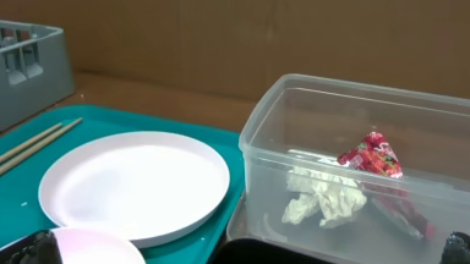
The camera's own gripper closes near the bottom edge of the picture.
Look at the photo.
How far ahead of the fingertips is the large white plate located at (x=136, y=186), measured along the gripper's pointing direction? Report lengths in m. Approximately 0.272 meters.
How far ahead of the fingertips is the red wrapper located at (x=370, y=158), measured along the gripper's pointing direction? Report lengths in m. Approximately 0.293 meters.
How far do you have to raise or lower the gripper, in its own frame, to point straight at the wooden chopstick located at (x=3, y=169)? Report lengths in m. Move the gripper 0.167 meters down.
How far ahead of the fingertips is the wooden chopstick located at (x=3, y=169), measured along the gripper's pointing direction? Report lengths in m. Approximately 0.286 meters.
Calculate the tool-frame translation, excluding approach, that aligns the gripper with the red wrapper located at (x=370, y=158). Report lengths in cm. It's 12.8 centimeters to the right and 15.5 centimeters down.
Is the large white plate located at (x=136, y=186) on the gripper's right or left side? Going by the photo, left.
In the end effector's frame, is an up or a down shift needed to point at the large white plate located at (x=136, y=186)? It's down in the gripper's frame.
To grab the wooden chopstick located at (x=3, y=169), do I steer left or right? Left, I think.
